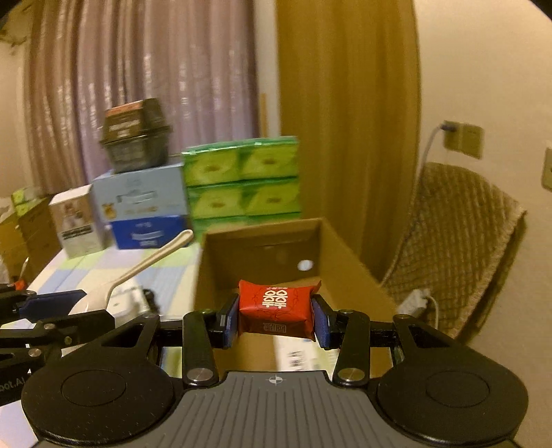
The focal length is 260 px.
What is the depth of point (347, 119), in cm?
73.0
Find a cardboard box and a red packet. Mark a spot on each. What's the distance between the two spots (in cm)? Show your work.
Cardboard box: pixel (154, 192), depth: about 57.9 cm
Red packet: pixel (269, 310), depth: about 12.6 cm
Difference in the image plane: about 33.0 cm
Depth difference = 57.9 - 12.6 = 45.3 cm
Straight-line distance = sqrt(difference in the image plane^2 + depth difference^2) = sqrt(33.0^2 + 45.3^2) = 56.0 cm
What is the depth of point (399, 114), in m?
0.73
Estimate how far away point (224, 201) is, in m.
0.59
